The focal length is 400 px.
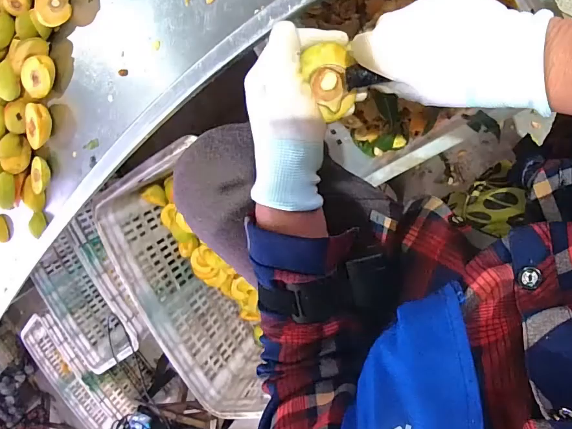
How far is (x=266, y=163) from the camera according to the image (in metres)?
0.290

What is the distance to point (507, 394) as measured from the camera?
163 mm

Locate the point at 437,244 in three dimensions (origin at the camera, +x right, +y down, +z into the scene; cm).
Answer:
(12.1, 2.5, 30.2)

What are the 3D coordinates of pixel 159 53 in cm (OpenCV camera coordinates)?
(-16.5, -18.6, 43.9)

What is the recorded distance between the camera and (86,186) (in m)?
0.498

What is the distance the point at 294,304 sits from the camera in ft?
1.048

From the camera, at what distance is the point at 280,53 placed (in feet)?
0.877

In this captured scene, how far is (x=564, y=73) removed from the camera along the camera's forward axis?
17.1 cm

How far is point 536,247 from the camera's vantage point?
207 millimetres

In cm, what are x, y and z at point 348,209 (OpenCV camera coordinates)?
(6.3, -0.5, 39.9)

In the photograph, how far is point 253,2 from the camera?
36.8cm

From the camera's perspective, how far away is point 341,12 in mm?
605
